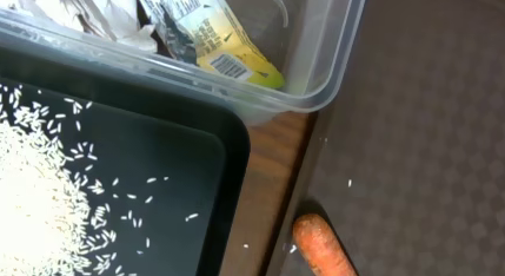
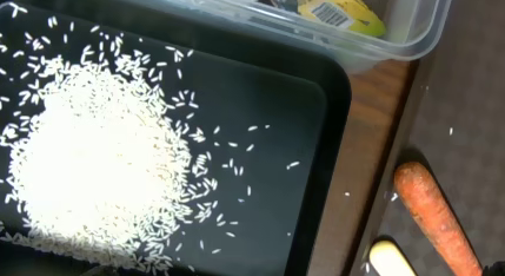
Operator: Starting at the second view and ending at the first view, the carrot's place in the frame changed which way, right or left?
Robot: left
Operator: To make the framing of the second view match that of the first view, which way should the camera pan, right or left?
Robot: right
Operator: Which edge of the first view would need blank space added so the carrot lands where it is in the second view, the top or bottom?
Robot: bottom
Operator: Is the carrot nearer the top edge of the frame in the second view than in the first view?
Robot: yes
